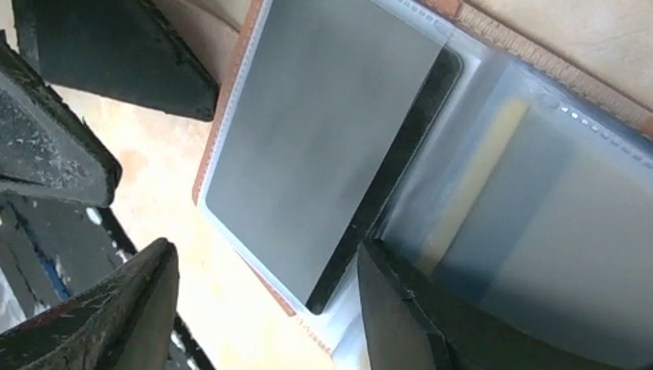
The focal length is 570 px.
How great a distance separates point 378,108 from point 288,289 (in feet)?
0.211

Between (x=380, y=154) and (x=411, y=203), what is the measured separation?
0.55 inches

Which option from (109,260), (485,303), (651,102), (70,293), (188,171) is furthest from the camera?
(70,293)

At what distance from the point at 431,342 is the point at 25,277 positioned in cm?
29.2

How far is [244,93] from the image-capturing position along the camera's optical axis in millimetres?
167

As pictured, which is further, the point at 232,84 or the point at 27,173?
the point at 232,84

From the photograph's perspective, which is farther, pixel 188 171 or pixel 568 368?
pixel 188 171

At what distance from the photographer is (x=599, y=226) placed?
0.379 feet

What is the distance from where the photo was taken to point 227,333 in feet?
0.684

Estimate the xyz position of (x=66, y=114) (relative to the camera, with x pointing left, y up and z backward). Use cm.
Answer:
(6.1, 1.6, -12.9)

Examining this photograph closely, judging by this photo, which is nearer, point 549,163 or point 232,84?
point 549,163

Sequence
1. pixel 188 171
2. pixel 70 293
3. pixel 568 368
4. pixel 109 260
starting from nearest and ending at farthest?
pixel 568 368
pixel 188 171
pixel 109 260
pixel 70 293

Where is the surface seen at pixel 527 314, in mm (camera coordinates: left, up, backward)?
(-43, -28, -125)

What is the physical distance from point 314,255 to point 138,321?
0.069m

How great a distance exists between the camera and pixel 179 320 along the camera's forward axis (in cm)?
22.7

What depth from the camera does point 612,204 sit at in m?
0.115

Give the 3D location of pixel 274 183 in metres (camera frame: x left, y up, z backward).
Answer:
(0.015, 0.000, -0.167)

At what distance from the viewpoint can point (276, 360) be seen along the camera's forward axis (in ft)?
0.635

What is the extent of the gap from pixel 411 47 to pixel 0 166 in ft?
0.338

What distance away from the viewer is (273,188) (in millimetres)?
168

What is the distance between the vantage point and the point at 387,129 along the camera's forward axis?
14.0 cm

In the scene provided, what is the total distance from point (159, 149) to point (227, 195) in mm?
50

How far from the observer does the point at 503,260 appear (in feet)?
0.414
